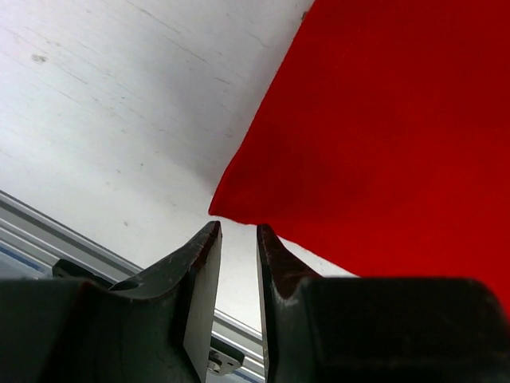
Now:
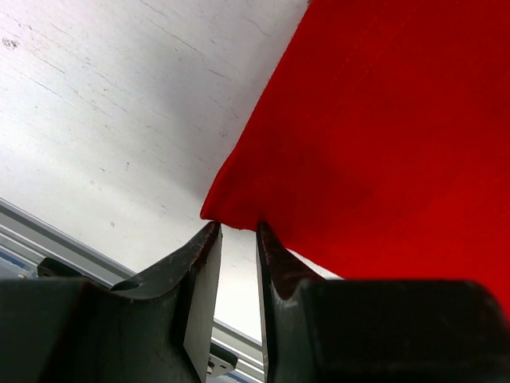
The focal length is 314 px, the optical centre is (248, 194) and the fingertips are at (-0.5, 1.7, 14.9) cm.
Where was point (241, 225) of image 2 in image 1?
[246, 220]
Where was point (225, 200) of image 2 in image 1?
[231, 197]
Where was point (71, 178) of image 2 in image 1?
[88, 180]
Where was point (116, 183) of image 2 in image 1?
[131, 183]
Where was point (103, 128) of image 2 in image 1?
[120, 132]
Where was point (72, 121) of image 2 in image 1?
[92, 127]
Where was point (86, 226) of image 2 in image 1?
[100, 226]
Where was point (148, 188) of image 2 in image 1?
[160, 188]
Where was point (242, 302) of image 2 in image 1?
[248, 298]
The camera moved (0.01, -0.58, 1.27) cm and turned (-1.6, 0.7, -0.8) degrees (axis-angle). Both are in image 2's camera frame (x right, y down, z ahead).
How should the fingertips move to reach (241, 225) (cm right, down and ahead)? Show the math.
Match in image 1: (246, 220)
Lens distortion: small
Corrected for the turn = (246, 220) rotated by (1.6, -0.7, 0.8) degrees = (242, 211)
Shift in y = 211 - 225 = -14 px
Pixels from centre = 211 - 194 = 17 px
Depth = (focal length × move down - pixels from centre × move ahead) / shift = (314 × (-0.58) - 17 × 1.27) / (-14) = (-182.12 - 21.59) / (-14) = -203.71 / (-14) = 14.6 cm
Right of the camera = (x - centre x) × depth / focal length = (241 - 248) × 14.6 / 314 = -0.3 cm
Down from the camera = (y - centre y) × depth / focal length = (225 - 194) × 14.6 / 314 = 1.4 cm
Offset = (right, down, depth) - fingertips = (-0.3, 1.4, 14.6) - (-0.5, 1.7, 14.9) = (0.2, -0.3, -0.3) cm
Would closing now pinch that exact spot? yes
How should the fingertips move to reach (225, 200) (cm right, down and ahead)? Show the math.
Match in image 1: (231, 197)
Lens distortion: small
Corrected for the turn = (231, 197) rotated by (1.6, -0.7, 0.8) degrees = (227, 188)
Shift in y = 188 - 200 = -12 px
Pixels from centre = 188 - 194 = -6 px
Depth = (focal length × move down - pixels from centre × move ahead) / shift = (314 × (-0.58) - (-6) × 1.27) / (-12) = (-182.12 - (-7.62)) / (-12) = -174.5 / (-12) = 14.5 cm
Right of the camera = (x - centre x) × depth / focal length = (225 - 248) × 14.5 / 314 = -1.1 cm
Down from the camera = (y - centre y) × depth / focal length = (200 - 194) × 14.5 / 314 = 0.3 cm
Offset = (right, down, depth) - fingertips = (-1.1, 0.3, 14.5) - (-0.5, 1.7, 14.9) = (-0.6, -1.4, -0.4) cm
Would closing now pinch that exact spot? maybe
